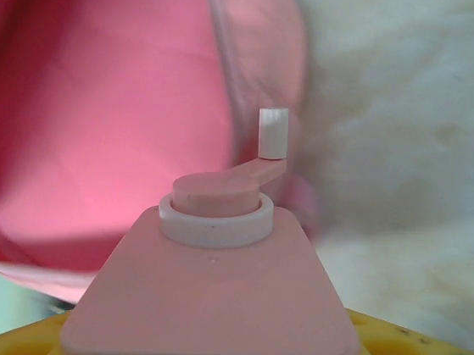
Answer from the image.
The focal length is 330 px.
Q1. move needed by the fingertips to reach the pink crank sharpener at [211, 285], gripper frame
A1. right: 0.0 centimetres, then up: 2.5 centimetres, then back: 1.4 centimetres

